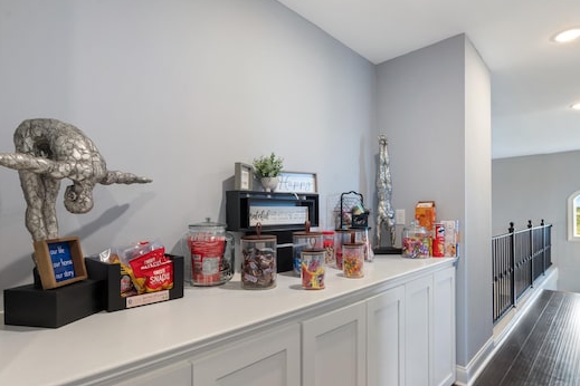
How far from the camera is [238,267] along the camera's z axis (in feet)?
5.33

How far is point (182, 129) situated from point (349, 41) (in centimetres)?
154

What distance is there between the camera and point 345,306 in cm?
123

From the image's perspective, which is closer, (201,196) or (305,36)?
(201,196)

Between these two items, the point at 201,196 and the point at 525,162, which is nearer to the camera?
the point at 201,196

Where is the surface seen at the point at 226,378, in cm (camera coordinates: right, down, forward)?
(-17, 50, 84)

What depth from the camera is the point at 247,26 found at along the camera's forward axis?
1.74 m

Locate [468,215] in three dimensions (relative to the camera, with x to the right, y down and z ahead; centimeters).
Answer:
(126, 16, 221)

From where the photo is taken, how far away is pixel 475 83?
2.41m

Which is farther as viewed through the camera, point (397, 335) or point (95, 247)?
point (397, 335)

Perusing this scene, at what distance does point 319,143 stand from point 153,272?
1.37 meters

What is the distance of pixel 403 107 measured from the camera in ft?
8.32

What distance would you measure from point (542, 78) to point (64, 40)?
143 inches

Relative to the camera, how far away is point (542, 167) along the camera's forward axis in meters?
7.11

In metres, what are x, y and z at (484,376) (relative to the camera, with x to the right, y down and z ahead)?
(1.41, 1.33, 2.23)

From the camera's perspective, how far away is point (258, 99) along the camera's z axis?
177 cm

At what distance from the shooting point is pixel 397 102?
2581 mm

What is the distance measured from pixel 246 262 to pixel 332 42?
5.77 ft

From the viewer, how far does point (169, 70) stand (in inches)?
55.7

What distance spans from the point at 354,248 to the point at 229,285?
60 cm

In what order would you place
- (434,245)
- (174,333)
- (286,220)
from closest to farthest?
(174,333) → (286,220) → (434,245)

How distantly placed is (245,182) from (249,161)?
17 centimetres

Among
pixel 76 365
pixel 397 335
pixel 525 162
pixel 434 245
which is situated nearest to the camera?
pixel 76 365
